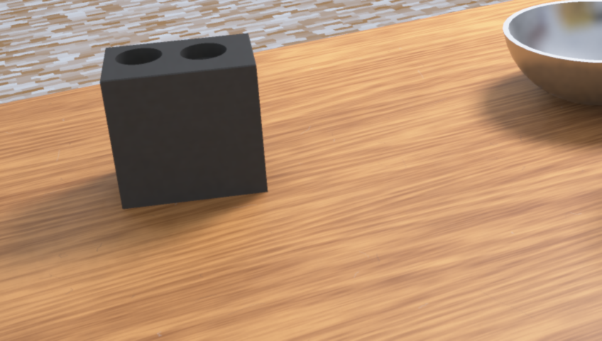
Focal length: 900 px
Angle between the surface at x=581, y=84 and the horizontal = 61°
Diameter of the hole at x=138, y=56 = 0.022m
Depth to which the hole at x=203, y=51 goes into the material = 0.007m
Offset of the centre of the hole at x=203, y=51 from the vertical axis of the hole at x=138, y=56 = 0.030m
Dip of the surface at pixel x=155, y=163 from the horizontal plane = 90°
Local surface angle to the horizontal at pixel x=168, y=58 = 0°
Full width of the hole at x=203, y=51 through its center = 0.022m
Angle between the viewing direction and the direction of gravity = 62°
